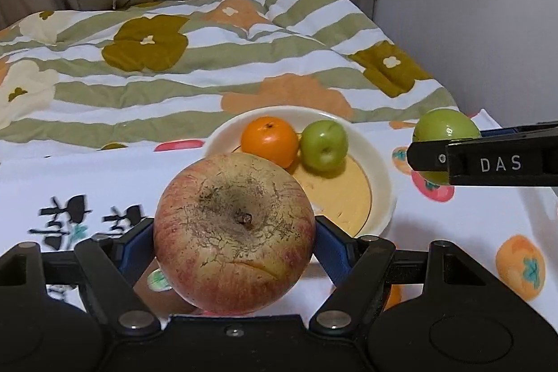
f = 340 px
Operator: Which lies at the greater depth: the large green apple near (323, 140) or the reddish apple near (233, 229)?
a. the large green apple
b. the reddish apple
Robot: a
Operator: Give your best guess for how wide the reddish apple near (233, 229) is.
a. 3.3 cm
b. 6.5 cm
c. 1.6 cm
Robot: b
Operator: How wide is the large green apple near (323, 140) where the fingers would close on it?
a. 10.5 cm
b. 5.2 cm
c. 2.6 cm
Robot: b
